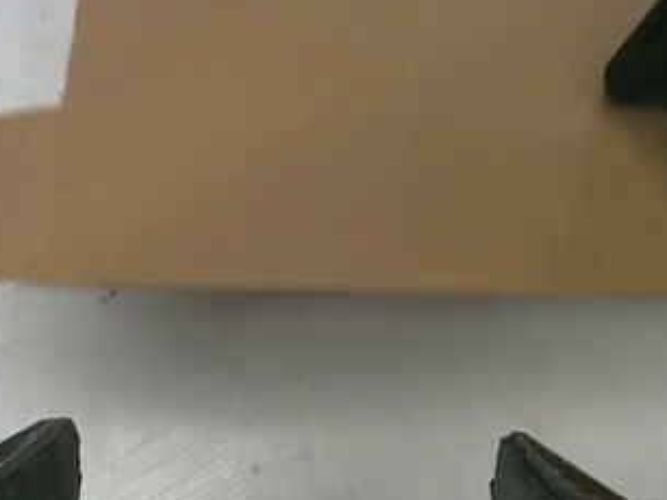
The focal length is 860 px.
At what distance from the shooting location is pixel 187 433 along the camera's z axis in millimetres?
318

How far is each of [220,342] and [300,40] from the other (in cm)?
12.3

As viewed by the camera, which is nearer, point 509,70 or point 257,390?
point 509,70

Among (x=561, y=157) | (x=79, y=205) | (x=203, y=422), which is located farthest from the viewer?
(x=203, y=422)

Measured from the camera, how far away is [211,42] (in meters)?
0.266

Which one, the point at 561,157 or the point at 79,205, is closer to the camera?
the point at 79,205

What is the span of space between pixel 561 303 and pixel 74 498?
0.251 metres

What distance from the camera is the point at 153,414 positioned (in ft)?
1.050

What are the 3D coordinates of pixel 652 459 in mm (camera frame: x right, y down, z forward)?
(126, 83, 333)

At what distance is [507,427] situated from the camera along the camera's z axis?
332mm

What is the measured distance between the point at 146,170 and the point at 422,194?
0.258ft

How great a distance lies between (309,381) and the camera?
33.1 cm

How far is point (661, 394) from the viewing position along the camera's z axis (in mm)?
343

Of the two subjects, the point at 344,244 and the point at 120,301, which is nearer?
the point at 344,244

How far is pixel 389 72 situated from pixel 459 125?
1.06 inches

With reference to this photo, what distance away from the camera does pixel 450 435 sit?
0.328 metres

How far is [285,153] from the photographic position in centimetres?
25.1

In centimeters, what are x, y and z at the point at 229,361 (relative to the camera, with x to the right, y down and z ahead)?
(-4.1, 4.4, 33.0)

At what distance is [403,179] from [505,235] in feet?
0.110

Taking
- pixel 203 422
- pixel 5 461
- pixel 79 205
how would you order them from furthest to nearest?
pixel 203 422 > pixel 79 205 > pixel 5 461

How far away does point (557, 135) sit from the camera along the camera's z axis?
0.872 feet

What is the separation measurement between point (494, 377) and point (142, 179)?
6.61 inches

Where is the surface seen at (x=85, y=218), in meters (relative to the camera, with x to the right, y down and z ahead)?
(-0.067, -0.008, 0.233)
